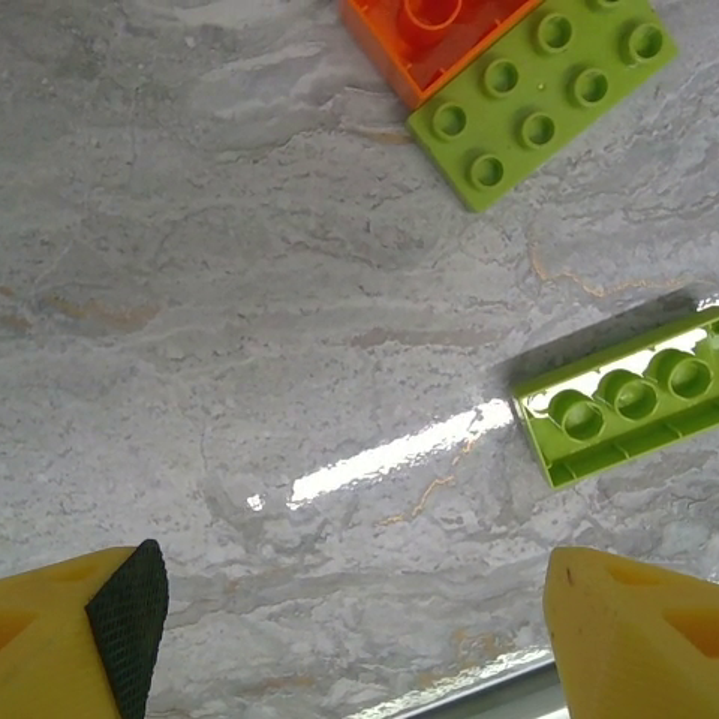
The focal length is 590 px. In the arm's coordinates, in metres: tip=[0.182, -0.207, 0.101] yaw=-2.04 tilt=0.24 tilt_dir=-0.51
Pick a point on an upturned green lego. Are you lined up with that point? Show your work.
Upturned green lego: at (635, 397)
Spot straight below the gripper: (348, 414)
Error right in the picture ≈ 0.084 m
Error up in the picture ≈ 0.008 m
Picture right, in the arm's axes = (cos(yaw), sin(yaw)) = (cos(-2.04), sin(-2.04)) = (-0.452, -0.892)
Picture up, in the arm's axes = (-sin(yaw), cos(yaw)) = (0.892, -0.452)
Move = error right * picture right + error up * picture up = 0.084 * (-0.452, -0.892) + 0.008 * (0.892, -0.452) = (-0.031, -0.079) m
New position = tip + move = (0.182, -0.207) + (-0.031, -0.079) = (0.151, -0.286) m
Distance to move = sqrt((-0.031)^2 + (-0.079)^2) = 0.085 m
Lined up (within 0.02 m)? 0.085 >= 0.02, so no
